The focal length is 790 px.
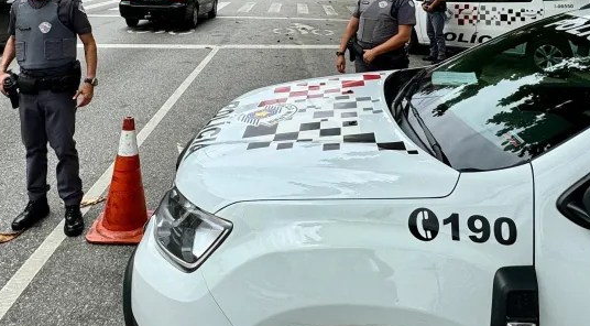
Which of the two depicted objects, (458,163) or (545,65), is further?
(545,65)

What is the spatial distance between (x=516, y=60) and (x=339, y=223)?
140cm

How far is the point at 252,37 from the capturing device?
16.8m

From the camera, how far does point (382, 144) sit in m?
2.45

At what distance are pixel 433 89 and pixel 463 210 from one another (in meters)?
1.25

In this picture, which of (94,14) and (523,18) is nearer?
(523,18)

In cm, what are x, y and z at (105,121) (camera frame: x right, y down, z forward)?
(-191, -42, 790)

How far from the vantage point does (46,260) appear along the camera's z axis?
14.5 feet

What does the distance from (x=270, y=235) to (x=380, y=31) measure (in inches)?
183

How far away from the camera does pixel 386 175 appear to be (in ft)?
7.13

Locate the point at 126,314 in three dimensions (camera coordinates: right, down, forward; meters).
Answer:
(-0.54, 0.48, 2.55)

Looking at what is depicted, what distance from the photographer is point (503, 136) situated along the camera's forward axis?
244 centimetres

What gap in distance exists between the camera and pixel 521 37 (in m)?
3.24

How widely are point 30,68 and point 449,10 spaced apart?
9964 mm

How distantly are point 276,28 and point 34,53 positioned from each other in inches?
583

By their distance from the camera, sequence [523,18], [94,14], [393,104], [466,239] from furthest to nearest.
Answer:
[94,14]
[523,18]
[393,104]
[466,239]

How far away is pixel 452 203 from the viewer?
6.67ft

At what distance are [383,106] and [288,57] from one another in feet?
34.9

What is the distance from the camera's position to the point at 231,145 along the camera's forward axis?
2.63 meters

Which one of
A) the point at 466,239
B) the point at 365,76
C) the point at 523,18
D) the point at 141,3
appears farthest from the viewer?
the point at 141,3

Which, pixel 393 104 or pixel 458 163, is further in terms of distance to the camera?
pixel 393 104

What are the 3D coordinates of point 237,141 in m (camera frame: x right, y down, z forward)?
(-0.20, -0.08, 2.68)

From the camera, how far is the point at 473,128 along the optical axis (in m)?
2.57
